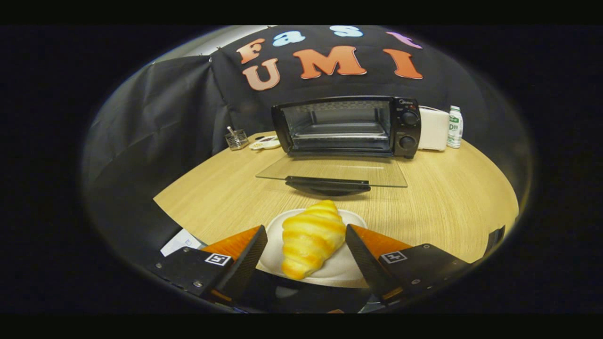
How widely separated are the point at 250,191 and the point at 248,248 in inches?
10.47

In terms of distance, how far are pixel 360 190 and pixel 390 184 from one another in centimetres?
8.8

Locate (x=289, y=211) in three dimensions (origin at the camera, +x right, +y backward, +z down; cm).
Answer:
(-2.7, -24.5, 6.7)

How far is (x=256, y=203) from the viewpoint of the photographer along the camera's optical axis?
0.301m

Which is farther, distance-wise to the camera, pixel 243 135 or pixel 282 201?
pixel 243 135

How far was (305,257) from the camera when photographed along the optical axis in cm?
13.6

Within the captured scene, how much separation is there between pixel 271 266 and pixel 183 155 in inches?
40.54

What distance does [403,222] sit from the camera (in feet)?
0.628

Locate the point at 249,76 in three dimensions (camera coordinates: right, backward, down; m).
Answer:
(-0.387, -0.808, -0.791)

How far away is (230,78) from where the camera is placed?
83.0 centimetres

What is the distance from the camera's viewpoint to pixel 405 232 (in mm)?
176

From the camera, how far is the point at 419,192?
23.0 cm

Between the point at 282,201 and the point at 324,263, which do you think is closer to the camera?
the point at 324,263

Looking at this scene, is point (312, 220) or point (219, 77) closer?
point (312, 220)

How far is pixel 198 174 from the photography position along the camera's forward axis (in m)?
0.516

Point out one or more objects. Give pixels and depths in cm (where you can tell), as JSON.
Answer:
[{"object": "small wire holder", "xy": [236, 139]}, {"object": "tabletop", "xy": [447, 197]}, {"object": "croissant", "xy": [310, 238], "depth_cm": 14.6}, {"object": "small bottle", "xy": [455, 127]}, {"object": "toaster oven", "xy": [346, 126], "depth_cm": 44.0}, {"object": "white plate", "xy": [341, 266], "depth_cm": 14.9}]

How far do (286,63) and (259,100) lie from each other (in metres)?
0.372

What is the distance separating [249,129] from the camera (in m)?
1.153
